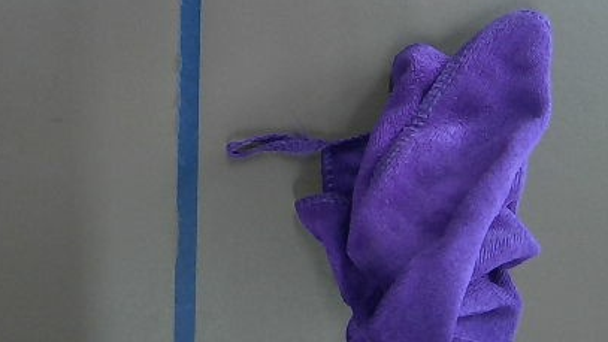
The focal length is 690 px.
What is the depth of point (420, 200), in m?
0.284
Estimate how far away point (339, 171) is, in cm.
32.9
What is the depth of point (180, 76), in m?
0.330
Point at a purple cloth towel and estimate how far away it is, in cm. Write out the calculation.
Location: (420, 232)
Edge pixels: (391, 92), (517, 324)
Size in pixels = sqrt((517 - 391)^2 + (324 - 92)^2) = 264 px
Actual size ≈ 11.0 cm
Depth = focal length * actual size / size in pixels = 690 * 11.0 / 264 = 28.8 cm
